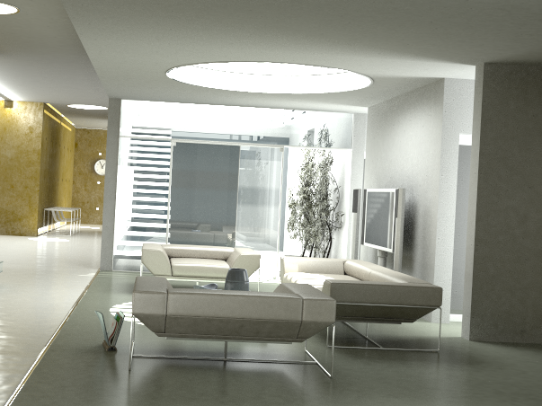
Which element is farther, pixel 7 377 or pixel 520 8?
pixel 520 8

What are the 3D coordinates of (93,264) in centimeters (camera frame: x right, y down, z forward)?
(-296, 103, 1314)

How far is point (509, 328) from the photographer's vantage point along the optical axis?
26.2 feet

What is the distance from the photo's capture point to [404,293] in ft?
23.5

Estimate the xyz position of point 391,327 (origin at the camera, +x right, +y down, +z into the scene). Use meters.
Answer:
(1.24, 1.29, 8.44)

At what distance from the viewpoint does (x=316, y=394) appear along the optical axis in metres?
5.34

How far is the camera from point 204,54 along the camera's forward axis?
803cm

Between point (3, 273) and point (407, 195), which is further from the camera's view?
point (3, 273)

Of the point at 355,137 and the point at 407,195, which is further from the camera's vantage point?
the point at 355,137

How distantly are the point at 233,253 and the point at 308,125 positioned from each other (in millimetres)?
3219

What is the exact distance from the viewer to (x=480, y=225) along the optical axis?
7924 millimetres

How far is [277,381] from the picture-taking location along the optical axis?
18.5ft

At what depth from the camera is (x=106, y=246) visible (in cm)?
1233

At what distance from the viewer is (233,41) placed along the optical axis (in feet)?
24.0

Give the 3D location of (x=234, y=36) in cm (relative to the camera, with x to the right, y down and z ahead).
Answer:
(-33, -148, 707)

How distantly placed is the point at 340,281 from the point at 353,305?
0.80 feet

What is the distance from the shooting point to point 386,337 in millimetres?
7809

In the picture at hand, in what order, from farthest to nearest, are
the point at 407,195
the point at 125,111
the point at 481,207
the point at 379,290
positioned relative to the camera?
the point at 125,111 → the point at 407,195 → the point at 481,207 → the point at 379,290

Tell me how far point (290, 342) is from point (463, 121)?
4010 mm

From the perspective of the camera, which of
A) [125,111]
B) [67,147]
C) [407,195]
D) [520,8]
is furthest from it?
[67,147]

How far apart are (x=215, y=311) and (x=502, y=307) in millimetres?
3478

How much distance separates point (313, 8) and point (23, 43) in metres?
6.55

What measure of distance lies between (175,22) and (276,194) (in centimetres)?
630
